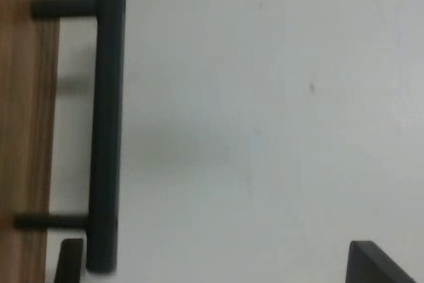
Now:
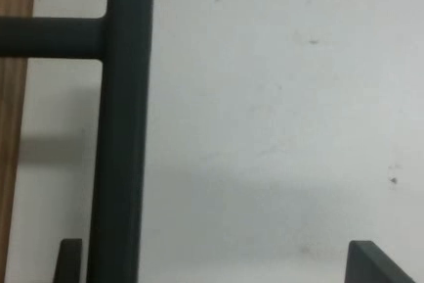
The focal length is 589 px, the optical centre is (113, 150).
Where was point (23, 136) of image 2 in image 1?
[58, 78]
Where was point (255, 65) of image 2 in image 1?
[202, 27]
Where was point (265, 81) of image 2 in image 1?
[208, 37]
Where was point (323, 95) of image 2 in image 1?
[244, 43]
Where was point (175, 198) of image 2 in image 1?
[154, 111]
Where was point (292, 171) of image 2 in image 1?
[225, 90]
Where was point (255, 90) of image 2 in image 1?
[202, 43]
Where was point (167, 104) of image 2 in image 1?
[148, 54]
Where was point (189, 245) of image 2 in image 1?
[163, 138]
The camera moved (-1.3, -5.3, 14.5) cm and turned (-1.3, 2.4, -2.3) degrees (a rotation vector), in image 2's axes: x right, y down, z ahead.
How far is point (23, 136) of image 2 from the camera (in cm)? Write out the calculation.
Match in image 1: (58, 78)
Lens distortion: small
Corrected for the turn = (58, 78) rotated by (1.3, -2.4, 2.3) degrees = (36, 61)
Shift in y = 61 - 136 = -75 px
Pixels from centre = 61 - 150 = -89 px
Depth = (focal length * move down - pixels from centre * move ahead) / shift = (589 * (-5.3) - (-89) * 14.5) / (-75) = (-3121.7 - (-1290.5)) / (-75) = -1831.2 / (-75) = 24.4 cm
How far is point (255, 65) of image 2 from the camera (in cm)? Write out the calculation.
Match in image 1: (202, 27)
Lens distortion: small
Corrected for the turn = (202, 27) rotated by (1.3, -2.4, 2.3) degrees = (182, 17)
Shift in x = 182 - 255 = -73 px
Pixels from centre = 182 - 113 = 69 px
Depth = (focal length * move right - pixels from centre * move ahead) / shift = (589 * (-1.3) - 69 * 14.5) / (-73) = (-765.7 - 1000.5) / (-73) = -1766.2 / (-73) = 24.2 cm
